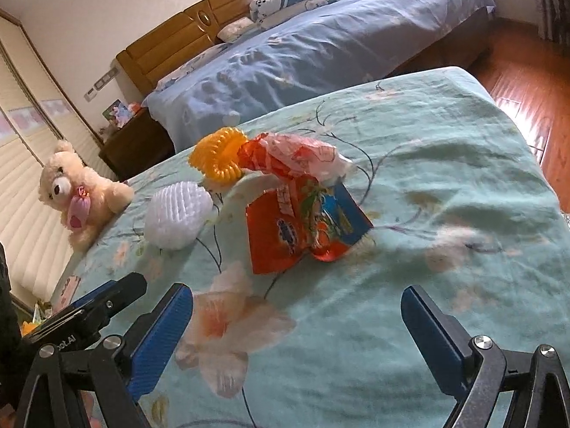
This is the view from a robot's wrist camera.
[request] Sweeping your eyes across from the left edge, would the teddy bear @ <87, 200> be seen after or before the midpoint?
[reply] before
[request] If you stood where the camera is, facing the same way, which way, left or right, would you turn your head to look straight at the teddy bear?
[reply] left
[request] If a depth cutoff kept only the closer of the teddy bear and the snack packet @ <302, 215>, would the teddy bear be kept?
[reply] no
